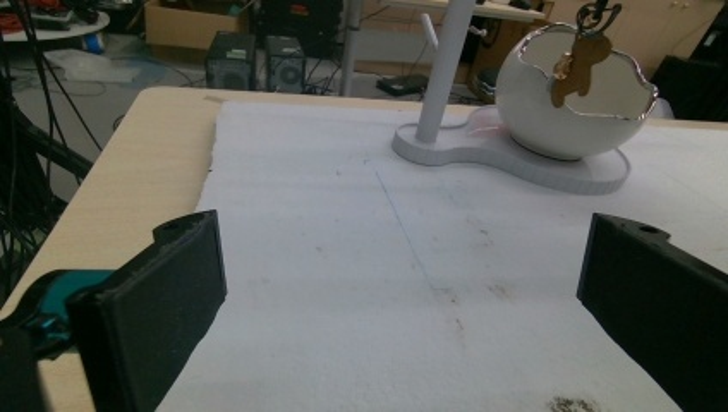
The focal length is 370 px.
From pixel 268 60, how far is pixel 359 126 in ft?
4.414

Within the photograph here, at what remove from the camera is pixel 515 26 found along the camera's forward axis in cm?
211.7

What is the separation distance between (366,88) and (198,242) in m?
2.372

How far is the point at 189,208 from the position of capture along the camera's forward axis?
0.271 m

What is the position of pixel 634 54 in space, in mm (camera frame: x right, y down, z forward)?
(2064, -1162, 2824)

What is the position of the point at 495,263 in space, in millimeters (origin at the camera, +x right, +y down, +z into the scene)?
(86, 38, 245)

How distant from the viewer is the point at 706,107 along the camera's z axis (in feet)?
8.377

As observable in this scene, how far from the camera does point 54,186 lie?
1.186 metres

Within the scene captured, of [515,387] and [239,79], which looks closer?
[515,387]

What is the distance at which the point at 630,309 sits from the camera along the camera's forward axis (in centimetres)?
8.1

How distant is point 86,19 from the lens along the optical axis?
2.140 m

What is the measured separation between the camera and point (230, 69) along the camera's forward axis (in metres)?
1.369

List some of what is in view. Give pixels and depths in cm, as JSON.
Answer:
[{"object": "white stand", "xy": [447, 78], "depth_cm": 31.0}]

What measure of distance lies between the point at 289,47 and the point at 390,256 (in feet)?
5.309

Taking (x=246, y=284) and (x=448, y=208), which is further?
(x=448, y=208)

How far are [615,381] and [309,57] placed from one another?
9.089ft

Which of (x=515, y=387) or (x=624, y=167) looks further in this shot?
(x=624, y=167)

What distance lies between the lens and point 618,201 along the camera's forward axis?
13.37 inches
